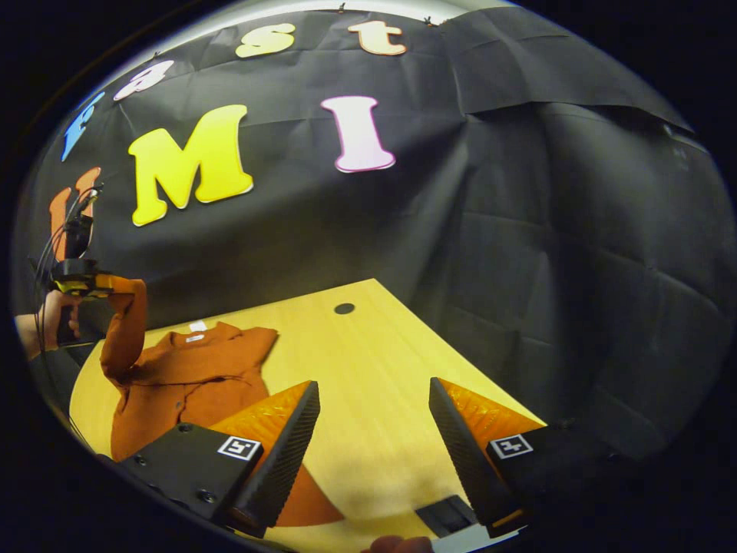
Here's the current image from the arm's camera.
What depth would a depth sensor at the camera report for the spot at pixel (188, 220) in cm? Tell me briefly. Depth: 54.1cm.
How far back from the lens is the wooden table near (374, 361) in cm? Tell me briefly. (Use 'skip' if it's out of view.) About 49.4cm.
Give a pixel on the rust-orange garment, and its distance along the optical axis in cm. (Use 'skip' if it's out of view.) (190, 380), 40.9cm
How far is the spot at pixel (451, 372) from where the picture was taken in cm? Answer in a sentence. I'd say 43.4cm.
